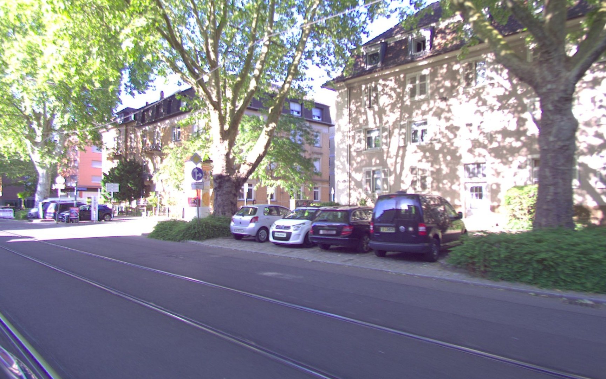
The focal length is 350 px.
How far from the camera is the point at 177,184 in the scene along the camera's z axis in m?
34.5

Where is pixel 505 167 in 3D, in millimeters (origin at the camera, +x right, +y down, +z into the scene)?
(11024, -1171, 19287)

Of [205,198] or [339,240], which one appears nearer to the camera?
[339,240]

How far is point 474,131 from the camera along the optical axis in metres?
24.8

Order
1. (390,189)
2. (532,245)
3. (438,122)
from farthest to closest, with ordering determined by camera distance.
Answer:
(390,189)
(438,122)
(532,245)

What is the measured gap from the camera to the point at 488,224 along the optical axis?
1929 cm

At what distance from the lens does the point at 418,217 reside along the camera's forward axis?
903 cm

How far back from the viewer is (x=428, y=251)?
29.2 ft

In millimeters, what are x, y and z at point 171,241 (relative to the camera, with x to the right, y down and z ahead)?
(-5633, 2157, 14905)

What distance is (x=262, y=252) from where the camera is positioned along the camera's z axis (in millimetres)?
11432

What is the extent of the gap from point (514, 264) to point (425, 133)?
16612mm

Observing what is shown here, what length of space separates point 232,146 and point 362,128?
37.2 feet

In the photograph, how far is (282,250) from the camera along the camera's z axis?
12.0 m

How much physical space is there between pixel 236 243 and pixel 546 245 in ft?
34.8

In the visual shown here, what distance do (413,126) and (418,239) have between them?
51.4 feet

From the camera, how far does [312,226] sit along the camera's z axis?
11320 mm

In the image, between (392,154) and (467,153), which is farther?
(392,154)

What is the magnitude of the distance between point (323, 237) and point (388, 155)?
1437 cm

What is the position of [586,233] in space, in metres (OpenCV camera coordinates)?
(5.89, 0.90, 7.35)

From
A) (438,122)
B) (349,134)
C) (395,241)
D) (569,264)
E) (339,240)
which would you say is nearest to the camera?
(569,264)

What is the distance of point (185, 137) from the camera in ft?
133

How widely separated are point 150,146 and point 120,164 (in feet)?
16.5

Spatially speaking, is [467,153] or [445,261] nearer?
[445,261]
